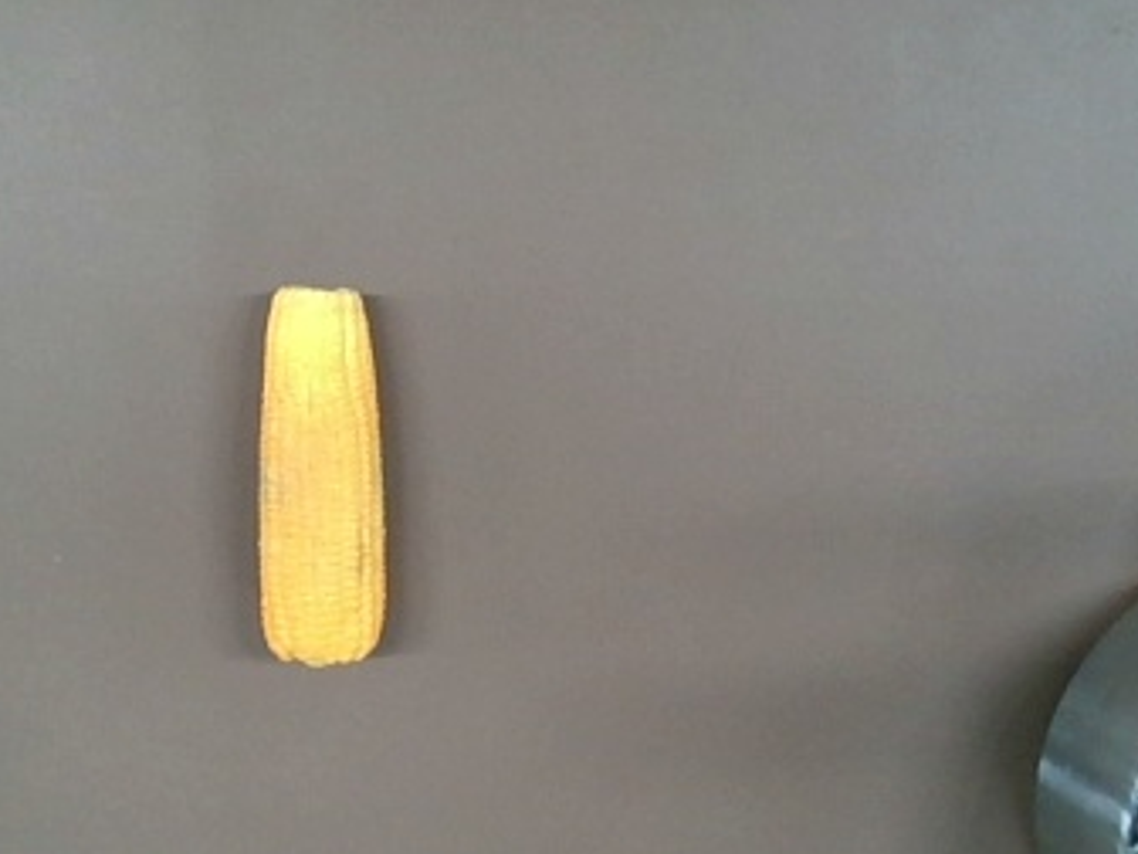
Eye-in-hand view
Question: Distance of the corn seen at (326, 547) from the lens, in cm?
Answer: 52.3 centimetres.

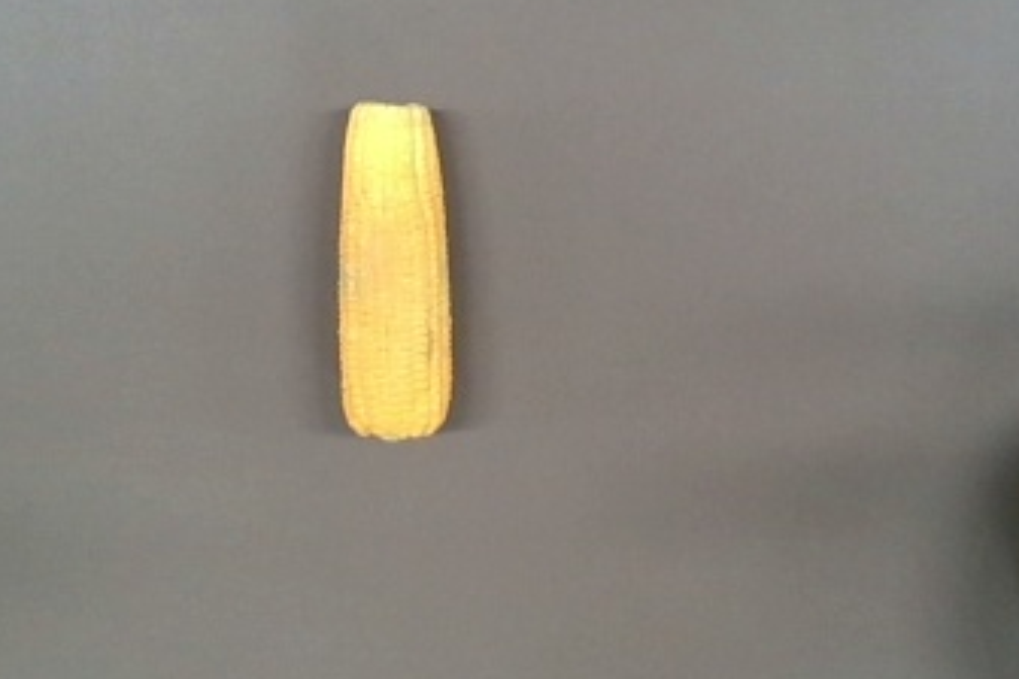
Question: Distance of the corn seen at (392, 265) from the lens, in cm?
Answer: 51.9 centimetres.

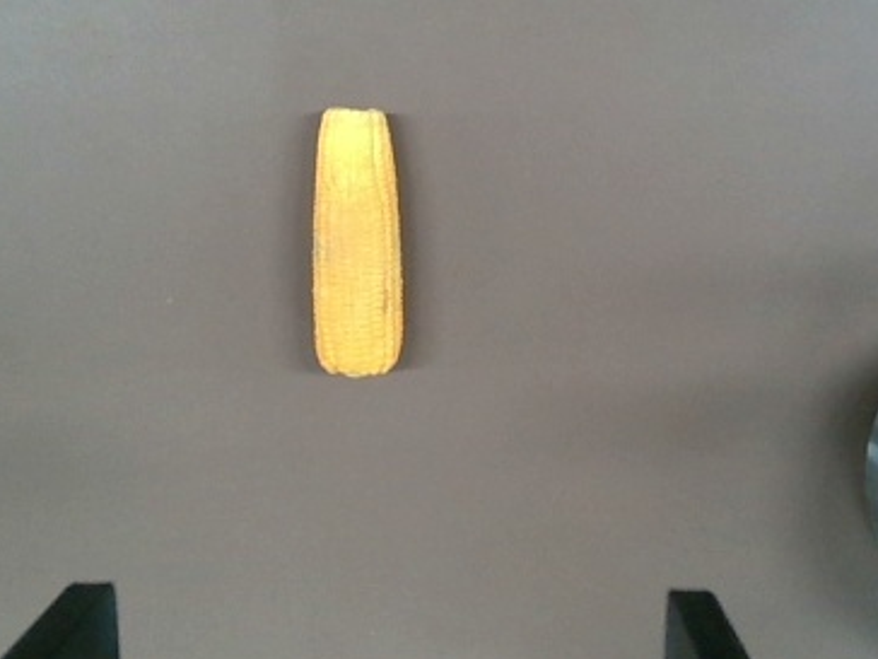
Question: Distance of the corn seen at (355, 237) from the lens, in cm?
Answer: 51.9 centimetres.

